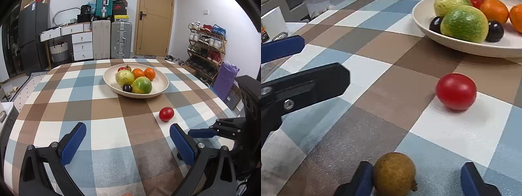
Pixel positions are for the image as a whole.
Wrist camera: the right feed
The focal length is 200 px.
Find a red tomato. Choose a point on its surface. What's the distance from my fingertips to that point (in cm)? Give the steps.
Where the fingertips would meet: at (418, 174), depth ~ 12.9 cm
Red tomato: at (456, 91), depth ~ 14.2 cm
Ahead = object depth - fingertip depth = 14.2 - 12.9 = 1.3 cm
Right of the fingertips ~ 2.7 cm
Down from the fingertips ~ -5.6 cm
Straight-line distance = sqrt(ahead**2 + right**2 + down**2) = sqrt(1.3**2 + 2.7**2 + (-5.6)**2) = 6.4 cm
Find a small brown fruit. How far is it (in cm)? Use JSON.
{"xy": [395, 180], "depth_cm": 11.0}
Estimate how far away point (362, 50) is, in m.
0.245
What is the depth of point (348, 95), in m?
0.192
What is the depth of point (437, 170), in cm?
13.4
